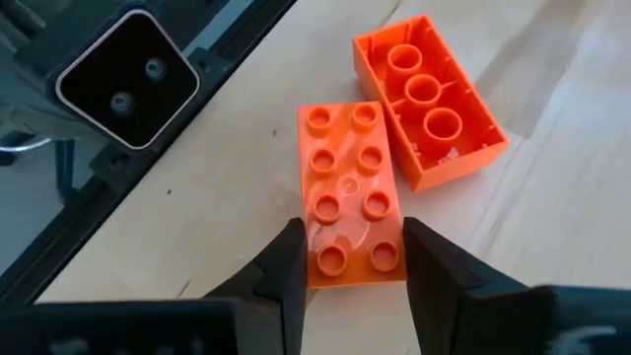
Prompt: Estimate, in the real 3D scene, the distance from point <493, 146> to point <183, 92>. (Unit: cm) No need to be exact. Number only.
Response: 12

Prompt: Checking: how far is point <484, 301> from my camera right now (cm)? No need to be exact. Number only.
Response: 6

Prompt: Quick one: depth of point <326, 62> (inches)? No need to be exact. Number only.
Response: 6

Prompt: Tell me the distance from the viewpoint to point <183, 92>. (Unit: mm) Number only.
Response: 133

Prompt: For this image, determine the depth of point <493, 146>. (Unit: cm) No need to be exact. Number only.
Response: 10

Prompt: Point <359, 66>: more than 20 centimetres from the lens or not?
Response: Nope.

